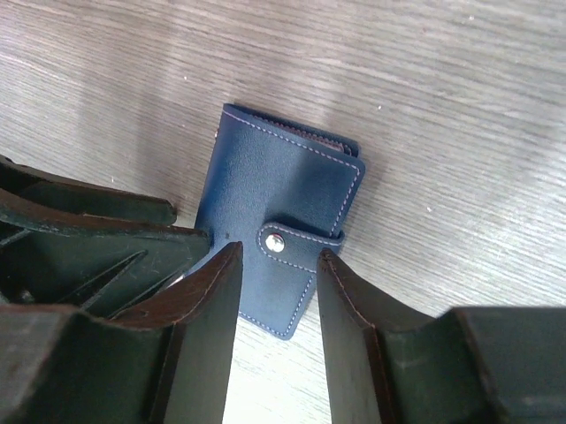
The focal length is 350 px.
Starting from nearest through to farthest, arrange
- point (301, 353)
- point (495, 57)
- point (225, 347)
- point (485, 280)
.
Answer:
point (225, 347), point (495, 57), point (485, 280), point (301, 353)

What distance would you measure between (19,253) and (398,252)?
0.158 metres

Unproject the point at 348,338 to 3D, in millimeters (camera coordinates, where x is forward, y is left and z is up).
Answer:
(75, -14, -28)

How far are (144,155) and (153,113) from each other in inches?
1.03

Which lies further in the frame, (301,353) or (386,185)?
(301,353)

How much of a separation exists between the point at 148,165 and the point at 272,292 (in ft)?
0.357

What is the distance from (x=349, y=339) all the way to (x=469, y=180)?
11.2 centimetres

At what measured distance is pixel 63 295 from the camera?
0.137 meters

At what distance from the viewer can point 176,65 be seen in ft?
0.623

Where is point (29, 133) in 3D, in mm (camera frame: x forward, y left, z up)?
(241, 179, 55)

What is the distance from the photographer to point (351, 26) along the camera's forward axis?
0.156m

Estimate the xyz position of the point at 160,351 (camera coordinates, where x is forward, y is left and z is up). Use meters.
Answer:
(0.052, 0.019, -0.021)

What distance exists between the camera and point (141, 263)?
0.155 metres

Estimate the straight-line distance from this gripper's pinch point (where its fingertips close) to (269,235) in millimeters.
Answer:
25

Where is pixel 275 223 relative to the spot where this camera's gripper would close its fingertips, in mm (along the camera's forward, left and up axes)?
(23, 2, 12)

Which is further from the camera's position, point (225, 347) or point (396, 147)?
point (396, 147)

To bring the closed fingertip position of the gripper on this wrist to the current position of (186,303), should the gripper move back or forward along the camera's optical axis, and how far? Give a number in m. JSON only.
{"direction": "back", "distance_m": 0.065}

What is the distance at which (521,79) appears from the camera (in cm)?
13.8

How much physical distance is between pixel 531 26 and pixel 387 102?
5.9 centimetres

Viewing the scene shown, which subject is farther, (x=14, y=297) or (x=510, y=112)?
(x=510, y=112)

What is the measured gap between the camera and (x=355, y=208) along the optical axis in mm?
174

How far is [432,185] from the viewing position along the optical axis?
0.522ft

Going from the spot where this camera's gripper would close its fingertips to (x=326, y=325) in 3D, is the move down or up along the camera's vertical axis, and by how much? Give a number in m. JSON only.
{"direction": "down", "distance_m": 0.019}

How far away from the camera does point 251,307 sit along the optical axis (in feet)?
0.635

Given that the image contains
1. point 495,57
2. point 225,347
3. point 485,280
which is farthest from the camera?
point 485,280

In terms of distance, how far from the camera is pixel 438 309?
172 millimetres

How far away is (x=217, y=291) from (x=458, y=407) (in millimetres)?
68
